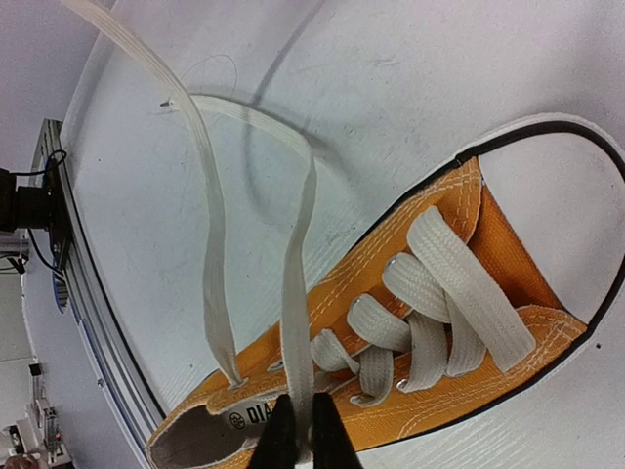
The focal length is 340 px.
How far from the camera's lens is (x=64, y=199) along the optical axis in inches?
15.68

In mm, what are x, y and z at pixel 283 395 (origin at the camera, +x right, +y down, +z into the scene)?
(-6, 46, 90)

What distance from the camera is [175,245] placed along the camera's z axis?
0.243 metres

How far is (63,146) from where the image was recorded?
457 mm

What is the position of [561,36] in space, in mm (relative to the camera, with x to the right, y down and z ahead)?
(113, -87, 100)

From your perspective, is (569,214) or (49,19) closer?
(569,214)

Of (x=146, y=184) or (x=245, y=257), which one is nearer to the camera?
(x=245, y=257)

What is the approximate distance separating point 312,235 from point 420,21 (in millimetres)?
125

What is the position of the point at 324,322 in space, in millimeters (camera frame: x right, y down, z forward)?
(6, 29, 109)

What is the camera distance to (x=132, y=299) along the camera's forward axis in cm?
28.7

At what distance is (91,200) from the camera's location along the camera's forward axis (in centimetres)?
35.6

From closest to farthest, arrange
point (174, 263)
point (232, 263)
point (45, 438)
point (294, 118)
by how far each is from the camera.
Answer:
point (294, 118) → point (232, 263) → point (174, 263) → point (45, 438)

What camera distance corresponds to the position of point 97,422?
14.24 inches

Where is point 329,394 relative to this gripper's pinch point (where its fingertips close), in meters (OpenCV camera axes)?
(0.005, -0.003, 0.001)

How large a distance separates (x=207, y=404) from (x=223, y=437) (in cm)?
1.4

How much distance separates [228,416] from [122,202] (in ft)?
0.882

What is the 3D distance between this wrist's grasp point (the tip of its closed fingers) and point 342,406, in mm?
9

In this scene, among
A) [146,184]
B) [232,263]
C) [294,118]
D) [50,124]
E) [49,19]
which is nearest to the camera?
[294,118]

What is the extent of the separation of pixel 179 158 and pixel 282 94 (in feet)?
0.344

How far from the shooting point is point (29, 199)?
366mm

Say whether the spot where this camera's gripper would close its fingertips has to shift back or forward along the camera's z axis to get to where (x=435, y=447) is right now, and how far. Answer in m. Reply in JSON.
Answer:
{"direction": "forward", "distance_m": 0.038}

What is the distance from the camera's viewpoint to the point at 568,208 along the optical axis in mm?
74

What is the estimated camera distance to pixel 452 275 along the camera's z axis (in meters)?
0.082

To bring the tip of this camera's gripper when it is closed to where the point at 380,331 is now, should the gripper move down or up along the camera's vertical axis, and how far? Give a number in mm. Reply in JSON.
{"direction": "up", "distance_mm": 23}

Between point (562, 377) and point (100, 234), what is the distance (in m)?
0.417

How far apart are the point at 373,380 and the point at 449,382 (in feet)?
0.083

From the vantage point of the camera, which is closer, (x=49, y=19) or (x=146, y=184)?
(x=146, y=184)
